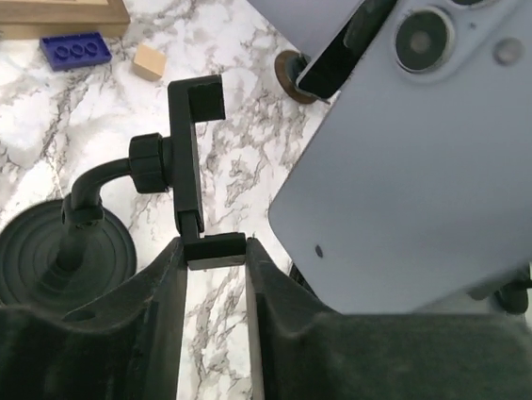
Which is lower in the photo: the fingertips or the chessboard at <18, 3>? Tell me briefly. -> The fingertips are lower in the photo.
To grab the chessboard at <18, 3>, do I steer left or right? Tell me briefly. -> Left for the chessboard at <18, 3>.
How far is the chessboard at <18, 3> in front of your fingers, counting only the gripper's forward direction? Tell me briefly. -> The chessboard at <18, 3>: 281 mm.
